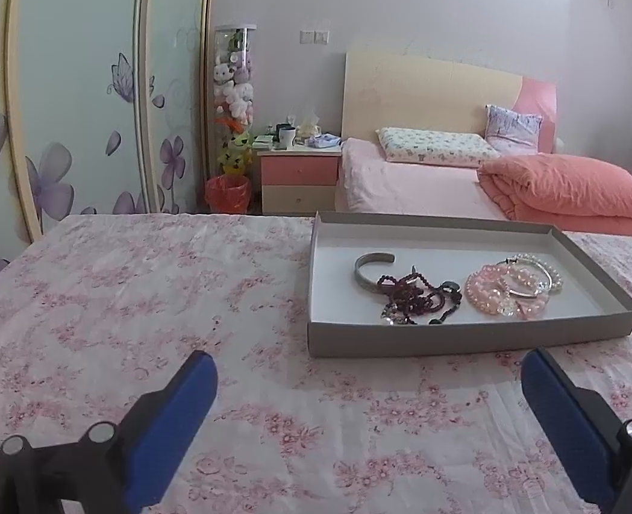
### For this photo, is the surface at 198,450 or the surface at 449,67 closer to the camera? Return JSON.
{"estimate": "surface at 198,450"}

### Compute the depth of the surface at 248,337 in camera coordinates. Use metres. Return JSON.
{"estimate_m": 0.30}

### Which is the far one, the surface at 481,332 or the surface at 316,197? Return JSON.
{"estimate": "surface at 316,197"}

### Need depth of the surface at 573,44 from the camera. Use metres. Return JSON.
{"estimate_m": 1.84}

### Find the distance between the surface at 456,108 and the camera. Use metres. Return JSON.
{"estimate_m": 2.08}

